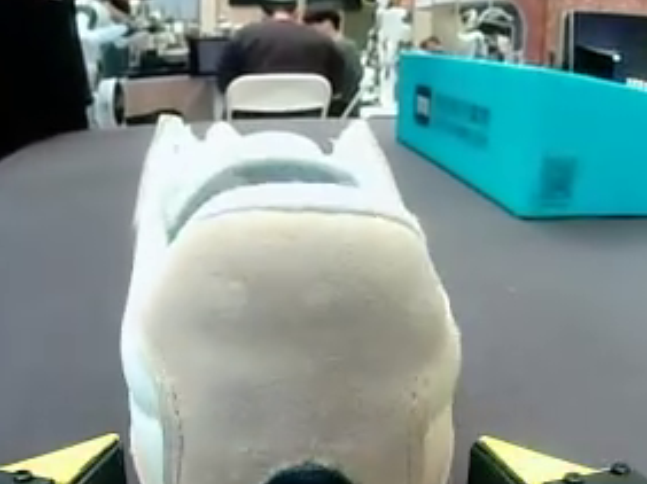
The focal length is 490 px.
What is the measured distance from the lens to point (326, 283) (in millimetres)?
65

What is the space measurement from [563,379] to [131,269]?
27.6 centimetres

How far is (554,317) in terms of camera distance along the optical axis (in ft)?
0.889

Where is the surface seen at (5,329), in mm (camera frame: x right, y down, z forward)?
(-186, 49, 235)

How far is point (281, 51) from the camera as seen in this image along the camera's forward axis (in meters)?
1.955

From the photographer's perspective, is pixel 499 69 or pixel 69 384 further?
pixel 499 69

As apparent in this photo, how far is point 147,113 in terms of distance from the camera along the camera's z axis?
2.449 m

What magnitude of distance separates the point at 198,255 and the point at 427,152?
1.947ft

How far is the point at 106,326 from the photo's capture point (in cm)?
24.6

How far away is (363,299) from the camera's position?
0.218ft

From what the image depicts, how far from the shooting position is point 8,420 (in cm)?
17.1

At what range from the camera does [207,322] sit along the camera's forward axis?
0.067 meters

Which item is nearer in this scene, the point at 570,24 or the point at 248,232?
the point at 248,232

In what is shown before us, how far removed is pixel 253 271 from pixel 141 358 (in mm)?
27

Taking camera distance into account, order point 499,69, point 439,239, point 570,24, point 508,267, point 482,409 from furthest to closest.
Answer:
point 570,24 → point 499,69 → point 439,239 → point 508,267 → point 482,409

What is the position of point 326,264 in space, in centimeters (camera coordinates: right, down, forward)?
(0.0, 0.3, 6.5)

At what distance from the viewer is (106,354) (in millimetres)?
224

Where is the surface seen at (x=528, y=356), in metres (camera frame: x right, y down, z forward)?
(0.109, 0.059, 0.234)

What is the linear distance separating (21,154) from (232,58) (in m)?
1.447

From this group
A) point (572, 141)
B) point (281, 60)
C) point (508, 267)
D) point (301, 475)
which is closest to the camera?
point (301, 475)

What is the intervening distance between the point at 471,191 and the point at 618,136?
0.174 m

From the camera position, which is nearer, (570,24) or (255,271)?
(255,271)
